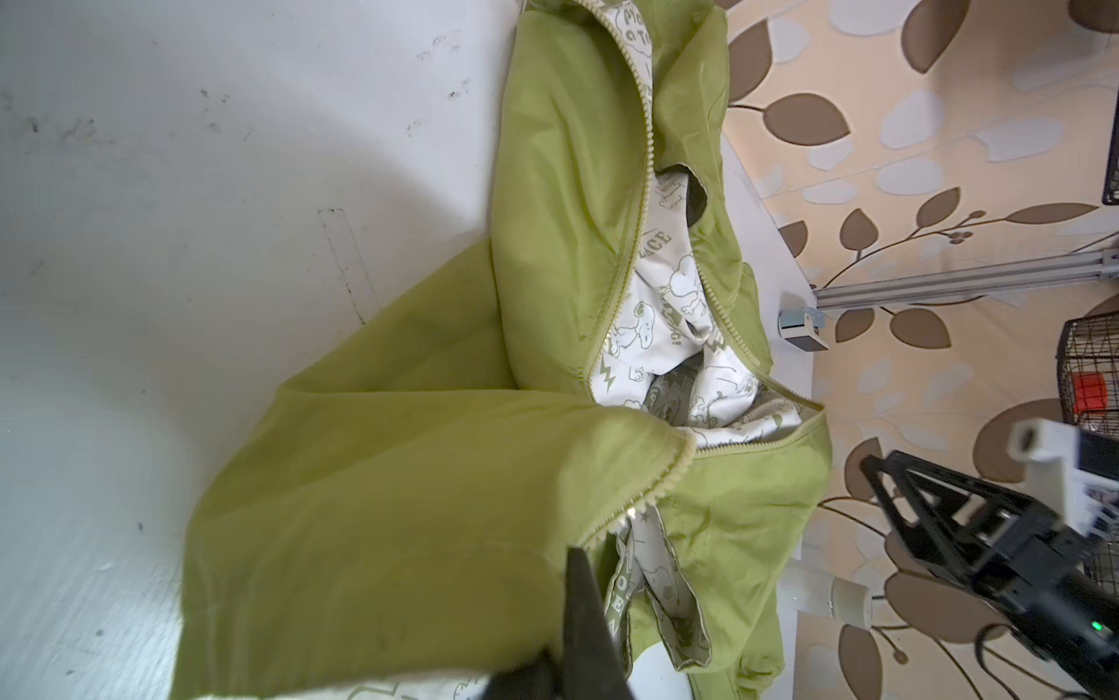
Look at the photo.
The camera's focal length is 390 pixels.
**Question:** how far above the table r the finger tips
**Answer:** 15.4 cm.

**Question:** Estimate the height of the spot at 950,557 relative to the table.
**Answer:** 20.5 cm.

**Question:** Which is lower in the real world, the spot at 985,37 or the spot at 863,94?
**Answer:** The spot at 863,94.

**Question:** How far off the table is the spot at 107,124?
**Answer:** 0.0 cm.

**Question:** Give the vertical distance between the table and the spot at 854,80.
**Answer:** 14.3 cm.

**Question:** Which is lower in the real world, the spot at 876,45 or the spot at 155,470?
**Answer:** The spot at 155,470.

